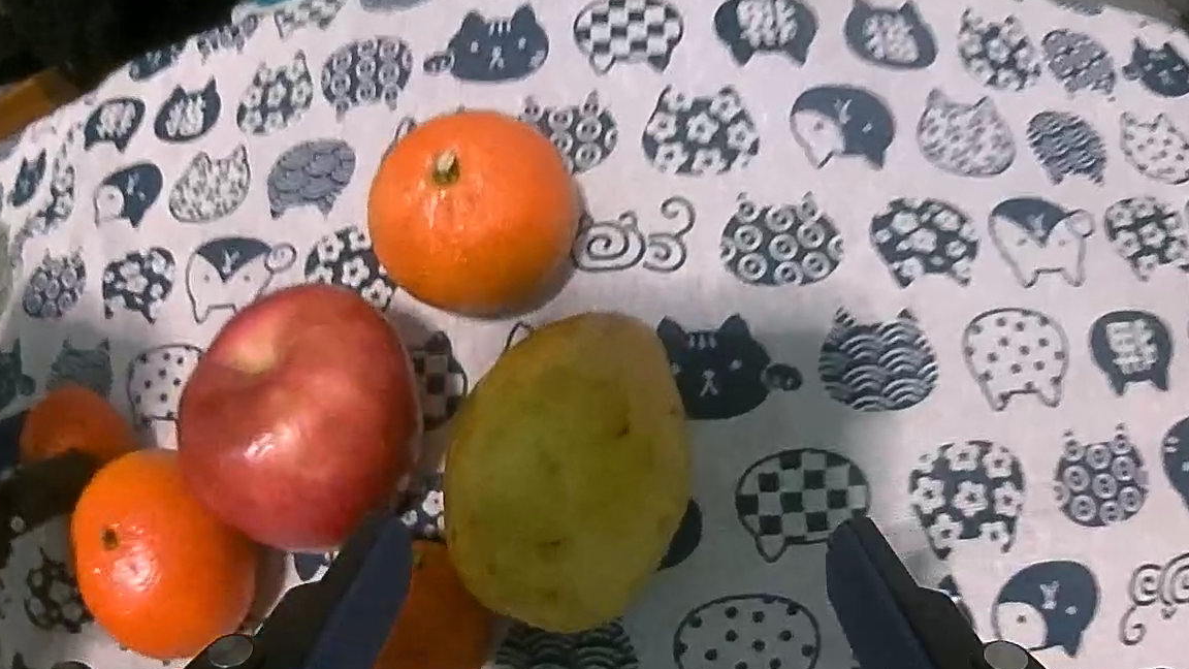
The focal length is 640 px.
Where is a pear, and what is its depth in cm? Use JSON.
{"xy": [566, 471], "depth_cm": 12.9}
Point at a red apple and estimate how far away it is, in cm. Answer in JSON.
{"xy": [297, 415], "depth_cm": 13.4}
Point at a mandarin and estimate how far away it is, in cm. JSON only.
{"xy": [428, 622], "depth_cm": 14.1}
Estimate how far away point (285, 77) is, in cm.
23.0
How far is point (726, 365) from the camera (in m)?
0.20
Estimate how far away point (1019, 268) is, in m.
0.19
